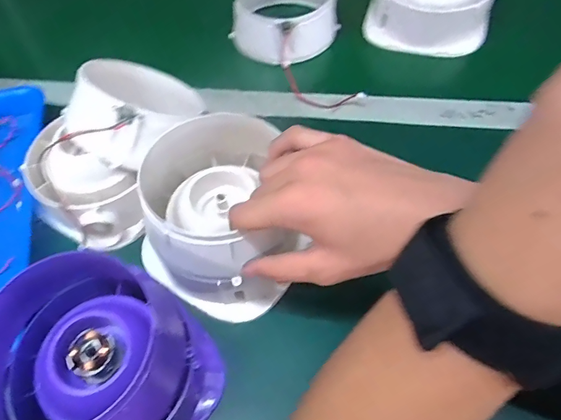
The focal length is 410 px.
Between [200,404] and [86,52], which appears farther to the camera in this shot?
[86,52]

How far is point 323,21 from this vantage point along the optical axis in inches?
20.31

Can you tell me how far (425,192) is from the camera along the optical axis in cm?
23.7

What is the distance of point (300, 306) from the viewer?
12.81 inches

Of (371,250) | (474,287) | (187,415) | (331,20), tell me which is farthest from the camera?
(331,20)

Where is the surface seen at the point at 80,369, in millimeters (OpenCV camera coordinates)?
(-127, 102, 237)

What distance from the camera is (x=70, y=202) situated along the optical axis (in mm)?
337

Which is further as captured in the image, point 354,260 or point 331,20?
point 331,20

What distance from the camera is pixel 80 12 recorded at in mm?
1032

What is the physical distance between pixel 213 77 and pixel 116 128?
3.095 feet

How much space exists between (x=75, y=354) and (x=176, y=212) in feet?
0.430

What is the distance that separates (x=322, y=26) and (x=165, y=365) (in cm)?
42.9

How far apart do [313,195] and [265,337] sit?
0.463 feet

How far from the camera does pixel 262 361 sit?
12.39 inches

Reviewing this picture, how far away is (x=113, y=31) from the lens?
42.95 inches

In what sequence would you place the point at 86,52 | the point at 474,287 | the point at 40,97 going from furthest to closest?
the point at 86,52
the point at 40,97
the point at 474,287

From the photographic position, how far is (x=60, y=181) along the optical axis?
341 mm

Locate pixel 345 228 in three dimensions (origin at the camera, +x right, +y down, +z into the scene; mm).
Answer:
(35, 12, 236)

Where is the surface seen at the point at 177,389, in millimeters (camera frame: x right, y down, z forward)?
(-67, 118, 250)

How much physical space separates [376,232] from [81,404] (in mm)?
205

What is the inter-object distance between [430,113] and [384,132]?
0.052m

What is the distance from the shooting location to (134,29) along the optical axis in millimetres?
1107

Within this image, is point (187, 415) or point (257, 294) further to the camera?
point (257, 294)
